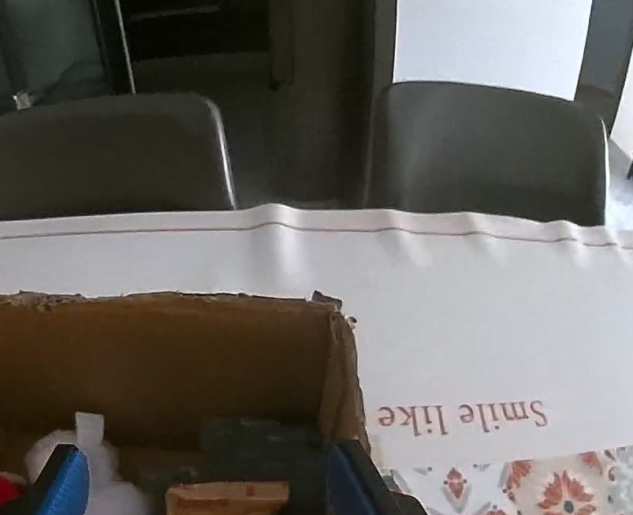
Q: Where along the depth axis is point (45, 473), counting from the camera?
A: Maybe 9 centimetres.
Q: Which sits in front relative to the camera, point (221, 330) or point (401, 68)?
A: It's point (221, 330).
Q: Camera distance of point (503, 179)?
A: Roughly 60 centimetres from the viewpoint.
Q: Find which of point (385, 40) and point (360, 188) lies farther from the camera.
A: The farther one is point (360, 188).
